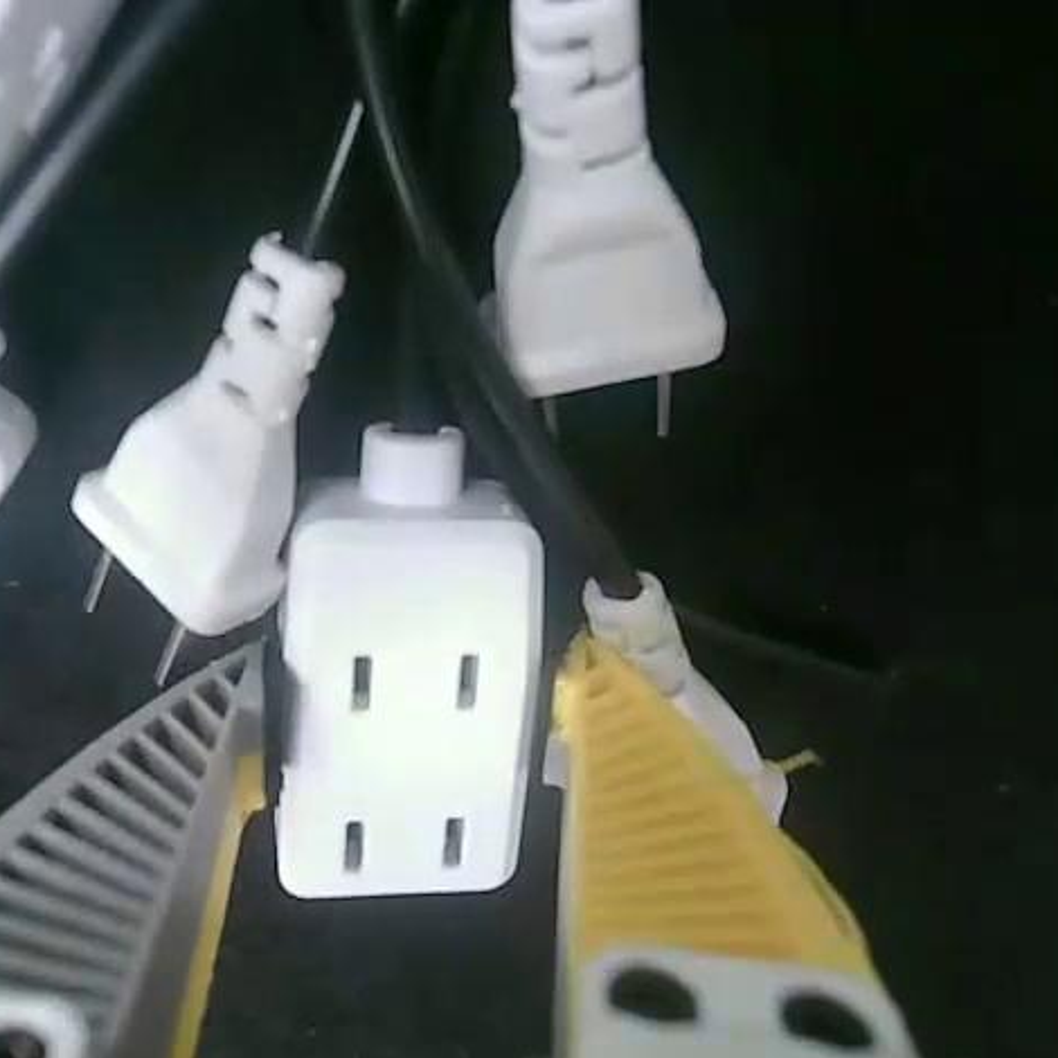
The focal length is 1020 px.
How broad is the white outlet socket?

3.1 cm

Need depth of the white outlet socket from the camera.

12.3 cm

